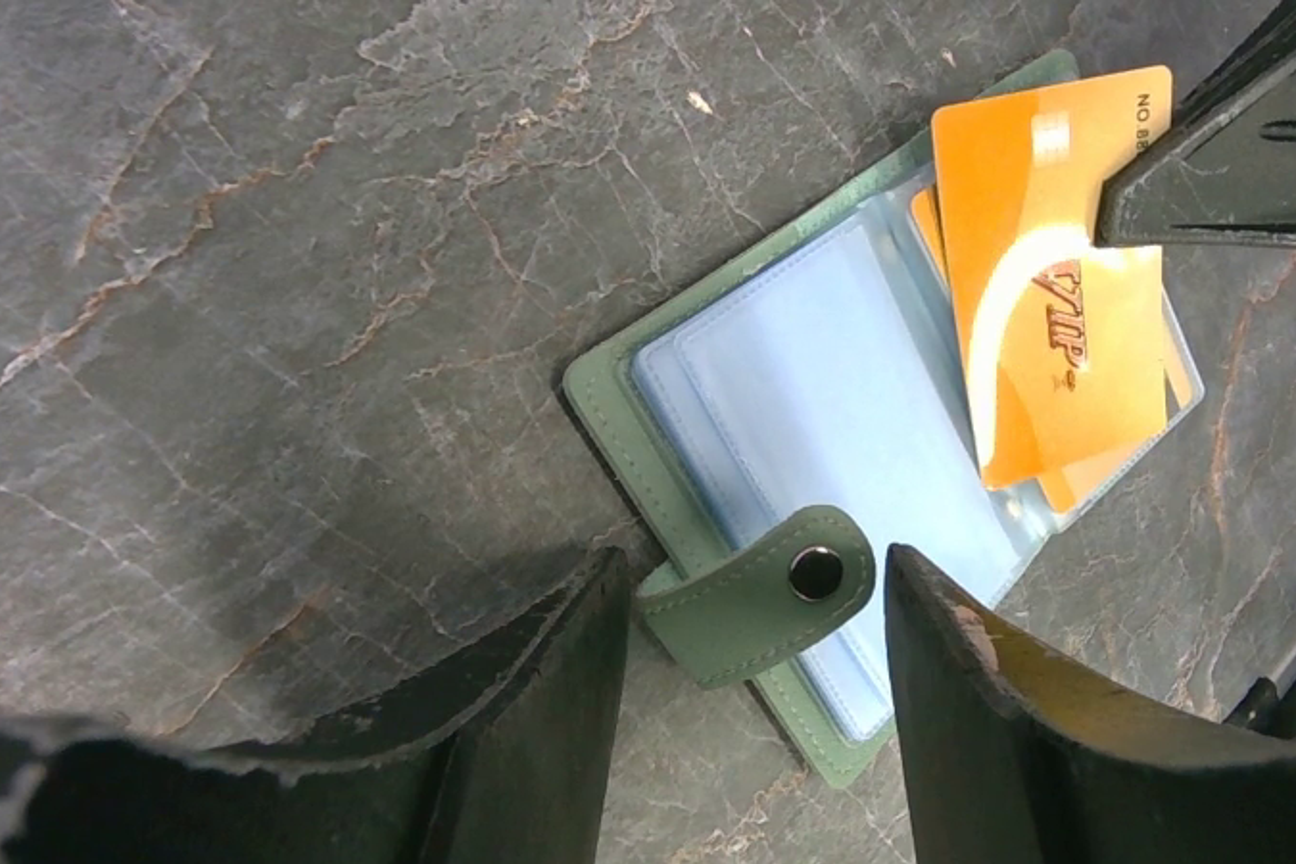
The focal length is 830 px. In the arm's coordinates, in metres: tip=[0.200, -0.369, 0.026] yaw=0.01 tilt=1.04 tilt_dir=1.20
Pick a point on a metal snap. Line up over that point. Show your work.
Metal snap: pixel (815, 565)
Where the gripper would land: (752, 567)
Gap right in the picture ≈ 0.006 m
Gap up in the picture ≈ 0.001 m
Picture right, in the arm's axes = (cos(yaw), sin(yaw)) = (cos(0.01), sin(0.01)) = (1.000, 0.010)
Picture up, in the arm's axes = (-sin(yaw), cos(yaw)) = (-0.010, 1.000)
Move = gap right * picture right + gap up * picture up = 0.006 * (1.000, 0.010) + 0.001 * (-0.010, 1.000) = (0.006, 0.001) m
Goal = tip + move = (0.200, -0.369) + (0.006, 0.001) = (0.206, -0.368) m
Distance to move = sqrt(0.006^2 + 0.001^2) = 0.006 m
Lined up before the move (within 0.02 m)? 0.006 < 0.02, so yes
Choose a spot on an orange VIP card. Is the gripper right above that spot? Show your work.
Orange VIP card: pixel (1058, 298)
Where the gripper would land: (752, 567)
Gap right in the picture ≈ 0.079 m
Gap up in the picture ≈ 0.057 m
Picture right, in the arm's axes = (cos(yaw), sin(yaw)) = (cos(0.01), sin(0.01)) = (1.000, 0.010)
Picture up, in the arm's axes = (-sin(yaw), cos(yaw)) = (-0.010, 1.000)
Move = gap right * picture right + gap up * picture up = 0.079 * (1.000, 0.010) + 0.057 * (-0.010, 1.000) = (0.078, 0.058) m
Goal = tip + move = (0.200, -0.369) + (0.078, 0.058) = (0.278, -0.311) m
Distance to move = sqrt(0.078^2 + 0.058^2) = 0.097 m
Lined up (within 0.02 m)? 0.097 >= 0.02, so no
